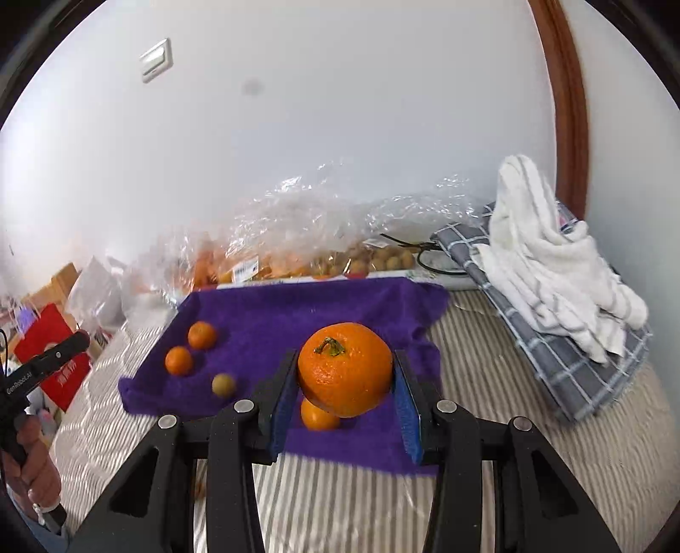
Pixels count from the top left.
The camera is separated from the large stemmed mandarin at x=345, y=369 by 97 mm.
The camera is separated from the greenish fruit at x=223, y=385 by 237 mm.
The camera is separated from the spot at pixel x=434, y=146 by 388 mm.
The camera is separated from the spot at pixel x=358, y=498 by 154 mm.
